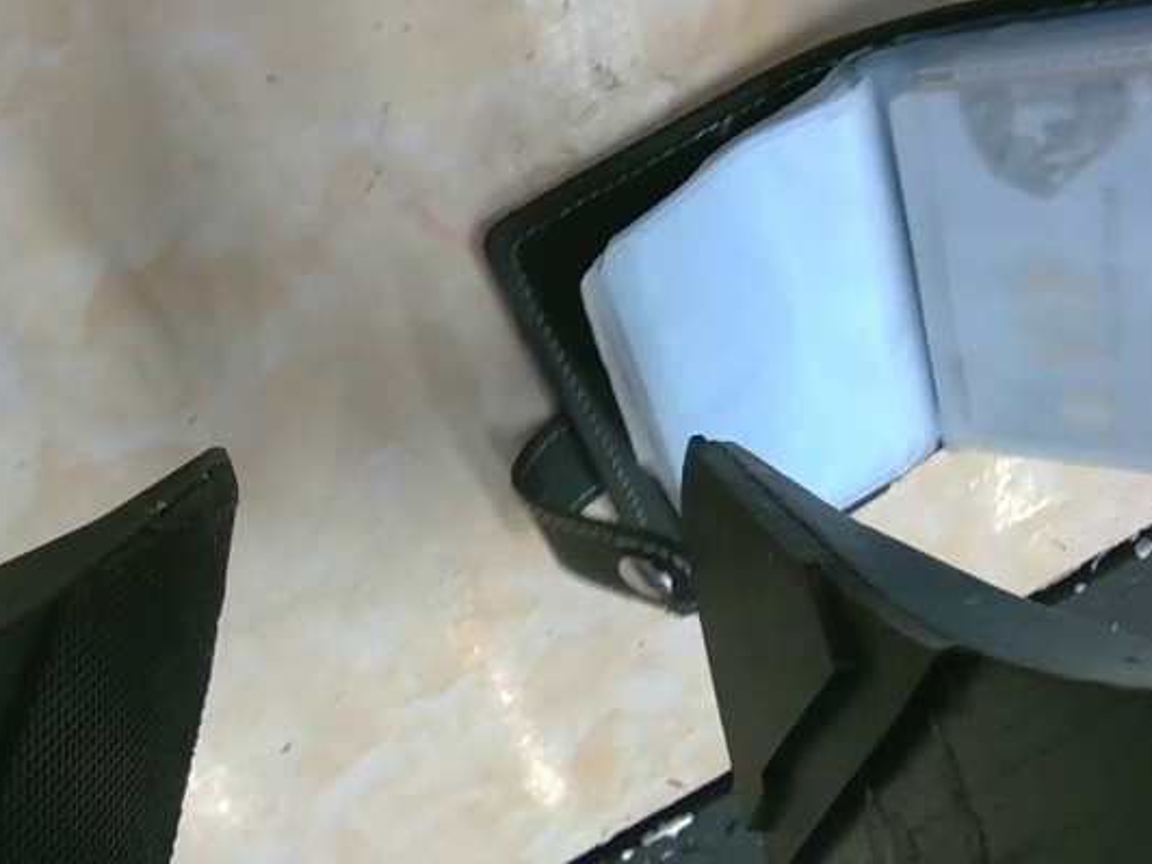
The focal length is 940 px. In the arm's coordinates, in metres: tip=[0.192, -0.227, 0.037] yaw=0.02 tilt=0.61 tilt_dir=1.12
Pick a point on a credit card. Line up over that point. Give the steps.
Credit card: at (1120, 234)
Spot straight below the gripper: (427, 402)
Offset right in the image ~ 0.111 m
Offset up in the image ~ 0.034 m
Image right, in the arm's axes = (cos(yaw), sin(yaw)) = (cos(0.02), sin(0.02)) = (1.000, 0.020)
Image up, in the arm's axes = (-sin(yaw), cos(yaw)) = (-0.020, 1.000)
Move = offset right * image right + offset up * image up = 0.111 * (1.000, 0.020) + 0.034 * (-0.020, 1.000) = (0.110, 0.036) m
Goal = tip + move = (0.192, -0.227) + (0.110, 0.036) = (0.302, -0.191) m
Length of the move = sqrt(0.110**2 + 0.036**2) = 0.116 m
Lined up to begin with (within 0.02 m)? 0.116 >= 0.02, so no
